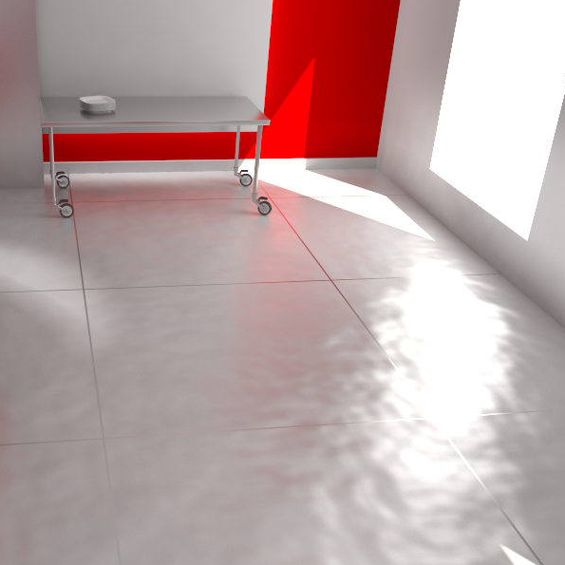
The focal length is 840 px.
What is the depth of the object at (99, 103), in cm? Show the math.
Edge pixels: (79, 101), (115, 102)
Physical size ≈ 24.6 cm
Apparent size = √((115 − 79)² + (102 − 101)²) = 36 px
Distance from the camera = focal length × physical size ÷ apparent size = 840 × 24.6 ÷ 36 = 574.0 cm
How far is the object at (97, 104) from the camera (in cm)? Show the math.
Edge pixels: (80, 103), (115, 103)
Physical size ≈ 24.6 cm
Apparent size = 115 − 80 = 35 px
Distance from the camera = focal length × physical size ÷ apparent size = 840 × 24.6 ÷ 35 = 590.4 cm
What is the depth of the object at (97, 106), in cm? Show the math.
Edge pixels: (80, 106), (115, 106)
Physical size ≈ 24.0 cm
Apparent size = 115 − 80 = 35 px
Distance from the camera = focal length × physical size ÷ apparent size = 840 × 24.0 ÷ 35 = 576.0 cm
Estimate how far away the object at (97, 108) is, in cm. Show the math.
Edge pixels: (80, 108), (115, 108)
Physical size ≈ 24.1 cm
Apparent size = 115 − 80 = 35 px
Distance from the camera = focal length × physical size ÷ apparent size = 840 × 24.1 ÷ 35 = 578.4 cm
